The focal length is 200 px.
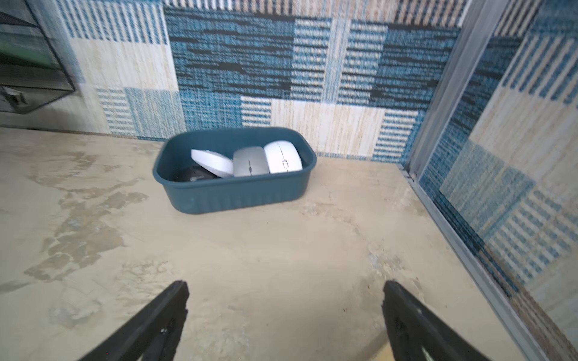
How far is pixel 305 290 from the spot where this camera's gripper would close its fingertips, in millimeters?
155

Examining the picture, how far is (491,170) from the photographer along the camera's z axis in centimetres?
32.3

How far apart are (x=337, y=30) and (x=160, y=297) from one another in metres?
0.461

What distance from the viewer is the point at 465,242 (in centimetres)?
35.9

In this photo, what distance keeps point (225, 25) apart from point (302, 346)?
0.492 metres

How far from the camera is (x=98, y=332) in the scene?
0.190 metres

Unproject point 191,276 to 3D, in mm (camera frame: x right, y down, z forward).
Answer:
(-110, 106, 237)

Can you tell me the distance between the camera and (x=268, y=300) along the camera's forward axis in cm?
22.1

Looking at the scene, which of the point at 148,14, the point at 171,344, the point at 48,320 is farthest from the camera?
the point at 148,14

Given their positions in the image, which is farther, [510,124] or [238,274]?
[510,124]

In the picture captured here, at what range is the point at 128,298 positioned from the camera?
0.214 meters

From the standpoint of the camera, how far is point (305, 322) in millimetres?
208

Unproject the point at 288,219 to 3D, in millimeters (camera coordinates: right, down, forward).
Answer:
(4, 59, 319)

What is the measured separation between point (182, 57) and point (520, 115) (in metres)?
0.591

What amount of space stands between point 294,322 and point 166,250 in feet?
0.590

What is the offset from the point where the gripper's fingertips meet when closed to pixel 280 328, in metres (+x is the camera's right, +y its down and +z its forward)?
(-0.006, 0.088, 0.107)

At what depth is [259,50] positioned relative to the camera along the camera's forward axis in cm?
41.5

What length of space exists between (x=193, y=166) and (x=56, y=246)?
7.90 inches

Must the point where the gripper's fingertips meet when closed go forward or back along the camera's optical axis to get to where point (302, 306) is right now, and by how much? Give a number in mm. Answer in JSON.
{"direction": "forward", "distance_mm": 124}

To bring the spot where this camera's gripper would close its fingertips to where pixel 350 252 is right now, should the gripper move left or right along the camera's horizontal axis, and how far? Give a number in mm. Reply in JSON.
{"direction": "right", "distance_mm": 87}

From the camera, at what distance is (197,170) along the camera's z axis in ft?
1.190

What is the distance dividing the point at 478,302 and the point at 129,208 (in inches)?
18.87

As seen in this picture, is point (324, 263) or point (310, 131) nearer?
point (324, 263)

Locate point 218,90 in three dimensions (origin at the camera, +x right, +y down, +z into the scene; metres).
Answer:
(-0.153, -0.187, 0.459)

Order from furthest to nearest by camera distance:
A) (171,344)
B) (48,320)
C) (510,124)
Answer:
1. (510,124)
2. (48,320)
3. (171,344)

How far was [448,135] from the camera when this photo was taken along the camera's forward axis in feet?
1.370

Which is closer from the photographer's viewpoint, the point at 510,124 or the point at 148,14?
the point at 510,124
